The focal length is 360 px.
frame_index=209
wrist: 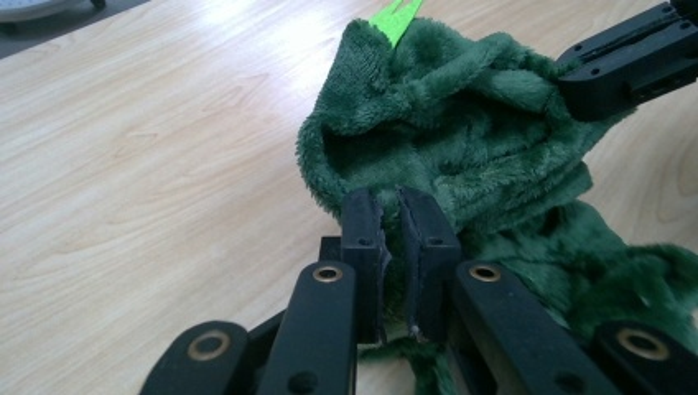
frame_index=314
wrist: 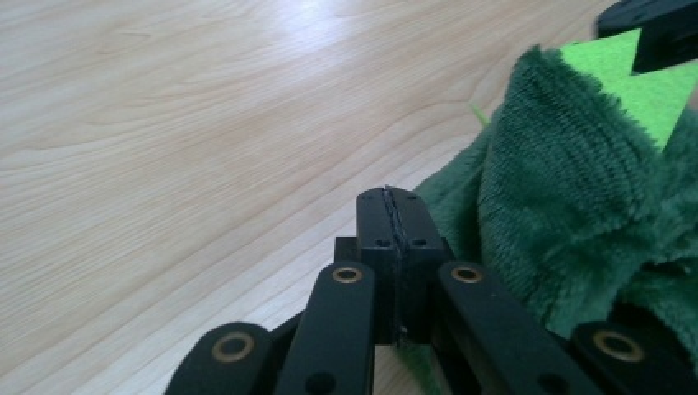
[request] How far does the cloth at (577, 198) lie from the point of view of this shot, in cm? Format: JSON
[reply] {"result_cm": 10.3}
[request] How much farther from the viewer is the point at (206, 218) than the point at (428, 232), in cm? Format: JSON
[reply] {"result_cm": 8.8}
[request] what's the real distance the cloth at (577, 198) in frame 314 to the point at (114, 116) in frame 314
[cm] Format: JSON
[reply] {"result_cm": 22.6}
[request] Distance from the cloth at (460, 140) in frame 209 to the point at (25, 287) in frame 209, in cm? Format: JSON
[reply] {"result_cm": 24.4}
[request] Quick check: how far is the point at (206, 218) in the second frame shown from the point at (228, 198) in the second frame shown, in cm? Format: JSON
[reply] {"result_cm": 1.4}
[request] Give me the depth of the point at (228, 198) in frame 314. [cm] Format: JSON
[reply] {"result_cm": 18.1}
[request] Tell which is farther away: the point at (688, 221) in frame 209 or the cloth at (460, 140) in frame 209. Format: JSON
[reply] {"result": "point at (688, 221) in frame 209"}
